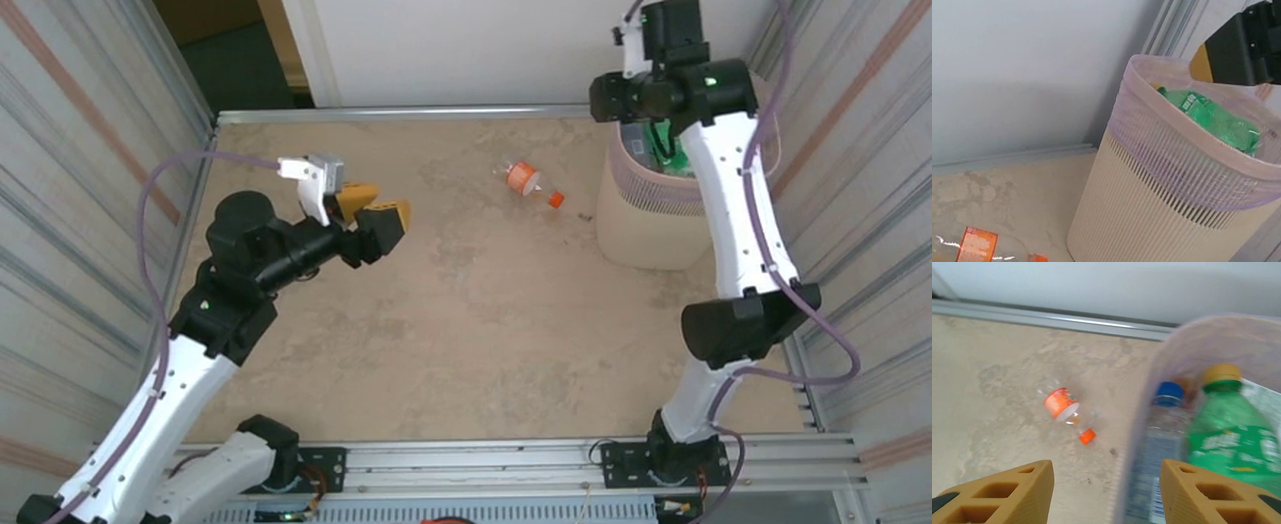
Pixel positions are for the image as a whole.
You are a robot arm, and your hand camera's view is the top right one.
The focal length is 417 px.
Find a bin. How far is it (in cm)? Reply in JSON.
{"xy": [1172, 229], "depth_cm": 49.4}
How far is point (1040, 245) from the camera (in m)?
0.641
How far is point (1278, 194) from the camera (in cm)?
48.6
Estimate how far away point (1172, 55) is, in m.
0.880
